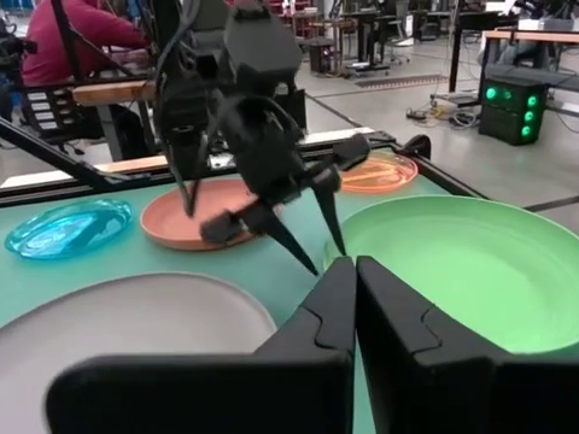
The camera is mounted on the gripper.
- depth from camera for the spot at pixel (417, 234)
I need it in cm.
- ~46.7 cm
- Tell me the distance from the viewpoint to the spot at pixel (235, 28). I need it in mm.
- ~316 mm
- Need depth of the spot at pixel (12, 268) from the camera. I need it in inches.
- ~18.8 in
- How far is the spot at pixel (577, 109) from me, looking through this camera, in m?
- ~3.490 m
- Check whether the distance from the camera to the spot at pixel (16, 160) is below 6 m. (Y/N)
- Y
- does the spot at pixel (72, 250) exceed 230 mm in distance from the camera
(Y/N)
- Y
